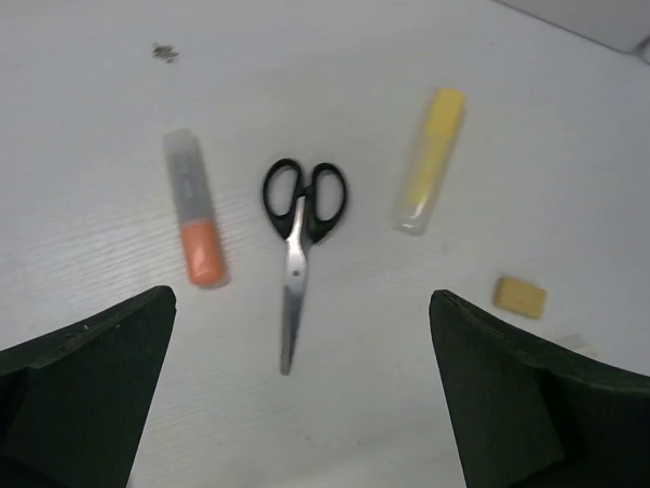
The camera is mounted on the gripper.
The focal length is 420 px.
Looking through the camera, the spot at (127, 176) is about 31.4 cm away.
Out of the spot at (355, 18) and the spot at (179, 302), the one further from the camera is the spot at (355, 18).
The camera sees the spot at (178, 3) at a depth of 34.7 cm.
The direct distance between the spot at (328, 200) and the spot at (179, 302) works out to 13.2 cm.
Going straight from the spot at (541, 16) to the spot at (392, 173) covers 19.6 cm.
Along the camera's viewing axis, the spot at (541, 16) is 36.5 cm out.
